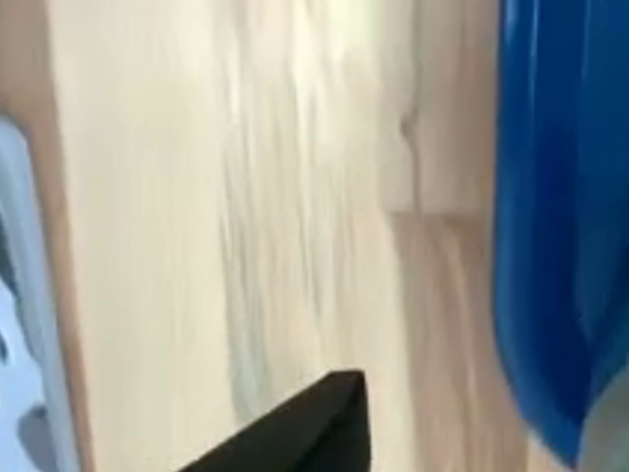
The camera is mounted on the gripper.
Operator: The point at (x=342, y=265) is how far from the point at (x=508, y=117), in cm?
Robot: 6.7 centimeters.
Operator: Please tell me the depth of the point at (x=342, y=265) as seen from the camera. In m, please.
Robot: 0.273 meters.
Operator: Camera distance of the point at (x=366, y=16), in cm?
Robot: 25.4 centimeters.
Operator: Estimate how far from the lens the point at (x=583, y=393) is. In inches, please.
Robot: 10.0 inches.
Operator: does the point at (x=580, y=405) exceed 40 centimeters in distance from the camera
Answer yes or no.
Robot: No.
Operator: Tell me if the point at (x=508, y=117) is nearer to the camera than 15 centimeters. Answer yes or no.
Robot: No.
